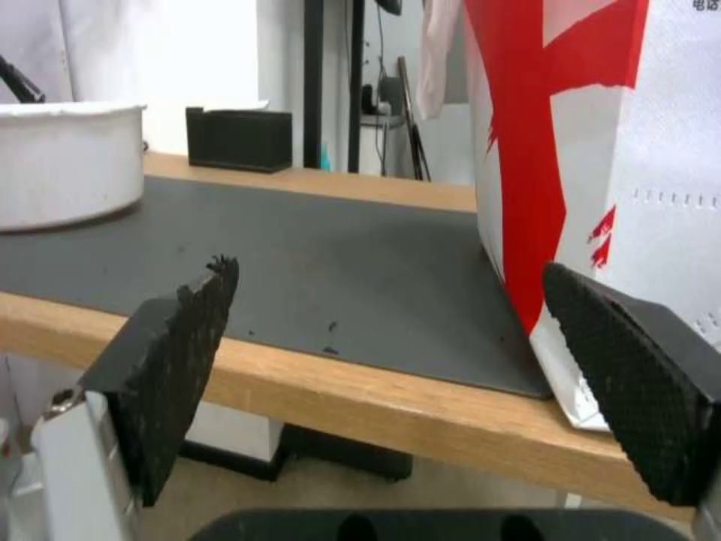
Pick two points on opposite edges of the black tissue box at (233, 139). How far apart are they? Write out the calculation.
Actual span ~ 22.5 cm
Opposite edges: (188, 137), (291, 143)
Span in the image = sqrt((291 - 188)**2 + (143 - 137)**2) = 103 px
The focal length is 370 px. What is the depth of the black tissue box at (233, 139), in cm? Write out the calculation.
Depth = focal length * actual span / span in the image = 370 * 22.5 / 103 = 80.8 cm
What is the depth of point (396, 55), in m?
2.819
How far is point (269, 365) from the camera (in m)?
0.250
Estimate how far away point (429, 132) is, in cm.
290.7
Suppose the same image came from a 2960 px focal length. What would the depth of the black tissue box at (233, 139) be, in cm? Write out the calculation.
Depth = focal length * actual span / span in the image = 2960 * 22.5 / 103 = 646.6 cm
